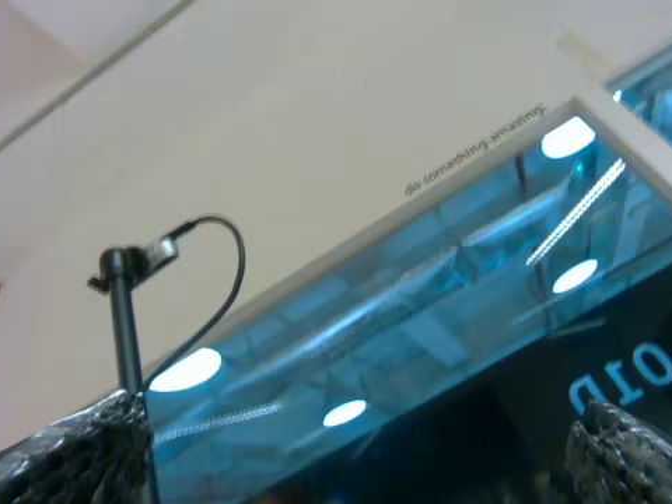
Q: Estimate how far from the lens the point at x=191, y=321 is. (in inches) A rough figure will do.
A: Maybe 54 in.
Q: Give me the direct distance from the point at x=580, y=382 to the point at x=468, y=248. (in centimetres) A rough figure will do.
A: About 157 cm.
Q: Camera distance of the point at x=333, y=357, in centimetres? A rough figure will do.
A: Close to 257 cm.
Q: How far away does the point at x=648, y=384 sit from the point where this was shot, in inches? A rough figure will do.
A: Roughly 36 in.
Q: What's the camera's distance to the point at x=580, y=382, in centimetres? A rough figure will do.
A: 97 cm, roughly.
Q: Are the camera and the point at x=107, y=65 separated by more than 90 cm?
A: yes
